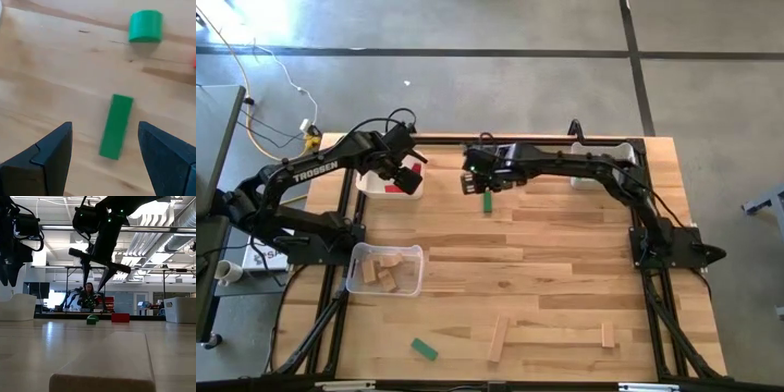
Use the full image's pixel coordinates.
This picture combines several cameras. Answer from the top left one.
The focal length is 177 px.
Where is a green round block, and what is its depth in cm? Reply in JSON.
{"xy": [145, 25], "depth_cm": 19.7}
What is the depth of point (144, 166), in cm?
21.4
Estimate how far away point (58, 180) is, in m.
0.077
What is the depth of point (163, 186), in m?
0.077
